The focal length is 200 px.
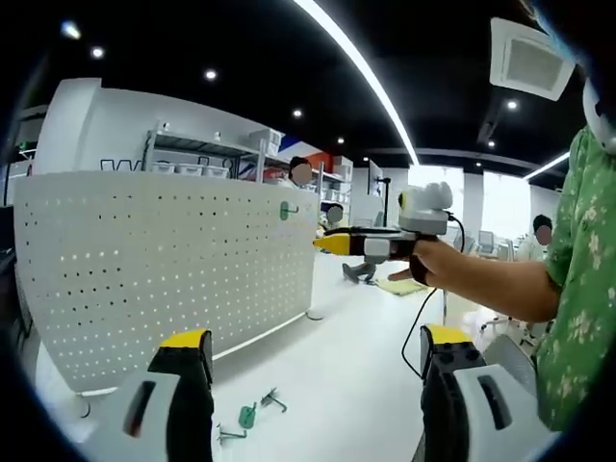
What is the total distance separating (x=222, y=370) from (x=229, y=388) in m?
0.05

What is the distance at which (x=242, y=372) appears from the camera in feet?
1.06

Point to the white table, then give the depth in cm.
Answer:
[337,366], 37.3 cm

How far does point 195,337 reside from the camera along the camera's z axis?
0.286 feet

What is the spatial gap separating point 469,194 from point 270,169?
203.20 inches

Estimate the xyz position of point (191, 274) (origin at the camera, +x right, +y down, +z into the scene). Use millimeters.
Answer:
(-210, 67, 301)

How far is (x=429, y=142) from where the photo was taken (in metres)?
3.87

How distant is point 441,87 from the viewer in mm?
1818

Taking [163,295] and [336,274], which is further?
[336,274]

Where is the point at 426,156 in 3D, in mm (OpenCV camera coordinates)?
(3077, -2146, 4575)

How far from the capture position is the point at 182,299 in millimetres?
287

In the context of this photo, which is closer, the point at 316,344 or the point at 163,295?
the point at 163,295

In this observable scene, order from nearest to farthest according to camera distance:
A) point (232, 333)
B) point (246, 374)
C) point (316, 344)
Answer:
point (246, 374)
point (232, 333)
point (316, 344)

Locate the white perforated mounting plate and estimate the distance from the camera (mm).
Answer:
[164,269], 257 mm

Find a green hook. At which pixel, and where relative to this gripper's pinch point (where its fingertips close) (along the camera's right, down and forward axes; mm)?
(288,210), offset (-57, -112, 359)

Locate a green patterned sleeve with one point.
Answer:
(562, 244)

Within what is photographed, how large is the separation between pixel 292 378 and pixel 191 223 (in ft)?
1.12

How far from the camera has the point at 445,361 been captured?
0.06 m

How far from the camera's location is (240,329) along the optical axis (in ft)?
1.32

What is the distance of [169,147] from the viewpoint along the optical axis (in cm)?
186.8

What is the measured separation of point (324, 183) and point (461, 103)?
3394 millimetres
